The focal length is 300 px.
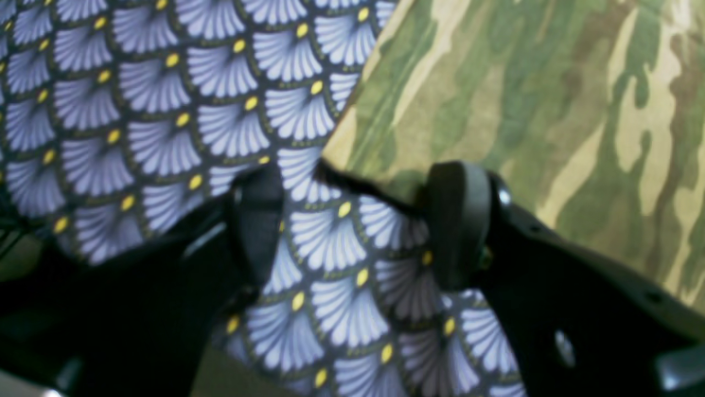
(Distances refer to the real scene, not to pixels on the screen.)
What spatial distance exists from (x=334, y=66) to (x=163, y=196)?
90 mm

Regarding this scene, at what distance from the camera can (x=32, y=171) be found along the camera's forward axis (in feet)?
0.397

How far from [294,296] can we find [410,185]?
2.53 inches

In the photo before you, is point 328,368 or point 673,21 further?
point 673,21

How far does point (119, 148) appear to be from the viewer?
4.88 inches

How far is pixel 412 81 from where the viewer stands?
130mm

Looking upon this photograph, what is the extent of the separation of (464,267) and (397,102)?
0.076 meters

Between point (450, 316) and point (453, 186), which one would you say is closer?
point (453, 186)

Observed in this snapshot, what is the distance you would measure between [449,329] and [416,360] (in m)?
0.018

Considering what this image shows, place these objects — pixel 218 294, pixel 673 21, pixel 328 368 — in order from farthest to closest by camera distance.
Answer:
pixel 673 21 → pixel 328 368 → pixel 218 294

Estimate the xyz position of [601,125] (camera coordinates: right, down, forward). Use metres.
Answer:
(0.105, -0.033, 0.129)

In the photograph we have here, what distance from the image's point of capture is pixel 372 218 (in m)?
0.124

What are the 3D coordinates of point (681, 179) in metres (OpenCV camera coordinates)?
(0.138, -0.010, 0.125)

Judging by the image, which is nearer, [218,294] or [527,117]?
[218,294]

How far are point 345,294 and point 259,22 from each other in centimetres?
12.4

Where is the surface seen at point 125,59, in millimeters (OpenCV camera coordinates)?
(-102, -62, 129)

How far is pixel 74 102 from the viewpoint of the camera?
0.413 feet

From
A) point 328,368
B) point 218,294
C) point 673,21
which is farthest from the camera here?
point 673,21

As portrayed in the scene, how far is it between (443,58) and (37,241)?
18.4 centimetres

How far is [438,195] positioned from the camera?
97mm

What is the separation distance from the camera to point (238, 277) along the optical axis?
8.6 cm

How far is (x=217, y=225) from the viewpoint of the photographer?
0.077 meters

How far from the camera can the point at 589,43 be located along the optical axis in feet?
0.440
